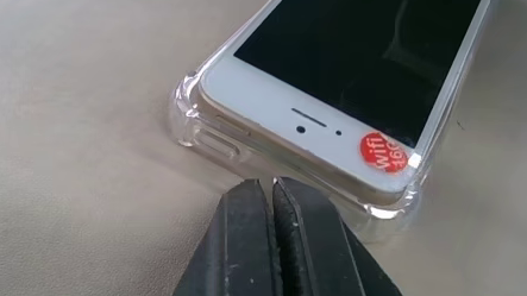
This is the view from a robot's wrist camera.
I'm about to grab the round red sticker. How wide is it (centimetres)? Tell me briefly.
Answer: The round red sticker measures 1.1 cm across.
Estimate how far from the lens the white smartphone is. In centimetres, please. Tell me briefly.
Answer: The white smartphone sits 12.2 cm from the camera.
